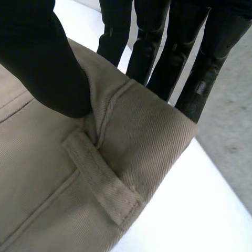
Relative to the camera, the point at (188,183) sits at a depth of 19.4 inches.
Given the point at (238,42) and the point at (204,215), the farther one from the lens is the point at (238,42).
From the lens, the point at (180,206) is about 16.7 inches away.
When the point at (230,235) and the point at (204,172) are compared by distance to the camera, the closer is the point at (230,235).
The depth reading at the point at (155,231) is 13.5 inches.
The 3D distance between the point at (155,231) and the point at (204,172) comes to 11.5 inches.
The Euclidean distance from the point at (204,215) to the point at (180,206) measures 3.0 inches.
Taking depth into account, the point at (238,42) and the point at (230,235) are 19.6 inches apart.
